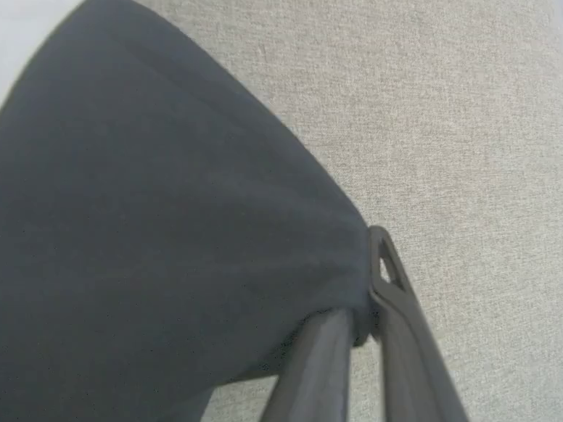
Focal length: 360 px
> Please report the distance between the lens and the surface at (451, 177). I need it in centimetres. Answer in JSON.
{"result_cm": 18.7}
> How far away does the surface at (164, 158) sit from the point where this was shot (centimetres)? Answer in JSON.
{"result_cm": 13.8}
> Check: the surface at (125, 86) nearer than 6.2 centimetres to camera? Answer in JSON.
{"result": false}
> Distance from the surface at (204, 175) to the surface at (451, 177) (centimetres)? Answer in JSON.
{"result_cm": 13.2}
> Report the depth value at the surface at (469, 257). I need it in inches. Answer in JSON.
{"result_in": 7.4}
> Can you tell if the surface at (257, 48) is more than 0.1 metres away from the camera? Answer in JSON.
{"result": true}
